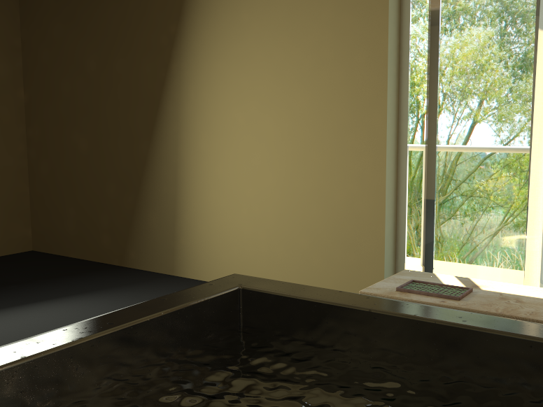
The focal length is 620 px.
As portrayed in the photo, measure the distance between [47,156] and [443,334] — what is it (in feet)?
16.3

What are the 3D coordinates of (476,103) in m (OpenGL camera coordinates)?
(1.17, 0.57, -3.49)

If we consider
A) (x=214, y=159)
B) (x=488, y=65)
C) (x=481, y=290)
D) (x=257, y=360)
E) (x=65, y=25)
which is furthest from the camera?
(x=65, y=25)

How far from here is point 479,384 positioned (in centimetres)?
119

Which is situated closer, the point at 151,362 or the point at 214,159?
the point at 151,362

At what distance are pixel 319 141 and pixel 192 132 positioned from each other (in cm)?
109

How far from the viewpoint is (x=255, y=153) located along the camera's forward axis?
4.23m

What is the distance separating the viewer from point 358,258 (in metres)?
3.85

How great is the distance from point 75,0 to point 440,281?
3.85m

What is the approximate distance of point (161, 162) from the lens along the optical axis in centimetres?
476

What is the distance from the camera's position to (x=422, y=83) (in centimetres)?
366

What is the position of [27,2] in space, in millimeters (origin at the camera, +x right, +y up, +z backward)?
(-2117, 1750, -5514)

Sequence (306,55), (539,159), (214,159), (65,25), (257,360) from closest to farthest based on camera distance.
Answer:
(257,360) → (539,159) → (306,55) → (214,159) → (65,25)

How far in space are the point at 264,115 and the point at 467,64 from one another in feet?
4.45

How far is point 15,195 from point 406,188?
366cm

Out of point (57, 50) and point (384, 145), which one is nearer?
point (384, 145)

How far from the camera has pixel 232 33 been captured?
13.9ft

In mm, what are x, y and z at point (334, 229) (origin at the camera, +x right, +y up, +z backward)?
(403, -167, -3927)

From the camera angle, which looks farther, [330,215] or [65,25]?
[65,25]

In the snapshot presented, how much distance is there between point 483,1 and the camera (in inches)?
134

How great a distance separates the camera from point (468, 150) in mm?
3540

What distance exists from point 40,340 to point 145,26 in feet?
12.9

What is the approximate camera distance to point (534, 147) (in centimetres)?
313
